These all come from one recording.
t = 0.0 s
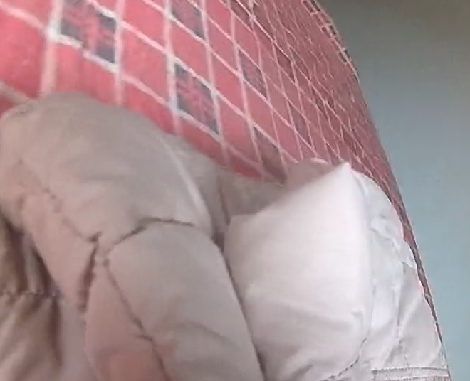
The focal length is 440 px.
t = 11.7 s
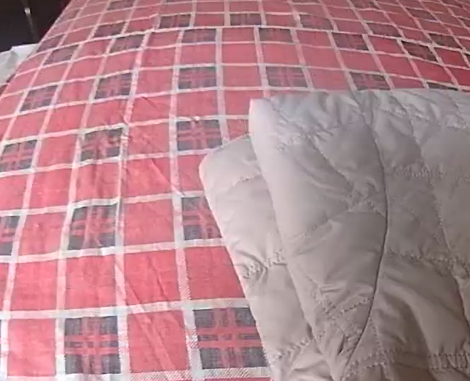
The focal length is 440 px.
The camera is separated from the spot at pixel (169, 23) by 59 cm.
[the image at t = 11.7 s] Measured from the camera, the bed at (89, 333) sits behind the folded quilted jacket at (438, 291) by 9 cm.
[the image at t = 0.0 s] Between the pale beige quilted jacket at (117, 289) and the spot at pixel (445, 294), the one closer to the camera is the pale beige quilted jacket at (117, 289).
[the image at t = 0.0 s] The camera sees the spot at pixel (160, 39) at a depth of 30 cm.
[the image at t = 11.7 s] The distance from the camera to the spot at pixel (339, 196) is 23 cm.
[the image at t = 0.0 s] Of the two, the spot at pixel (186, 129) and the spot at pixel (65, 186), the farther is the spot at pixel (186, 129).
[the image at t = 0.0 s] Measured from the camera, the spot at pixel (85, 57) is 22 cm away.
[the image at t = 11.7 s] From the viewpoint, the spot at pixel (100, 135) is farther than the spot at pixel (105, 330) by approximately 14 cm.
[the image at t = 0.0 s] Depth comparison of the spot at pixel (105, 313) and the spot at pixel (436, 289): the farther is the spot at pixel (436, 289).
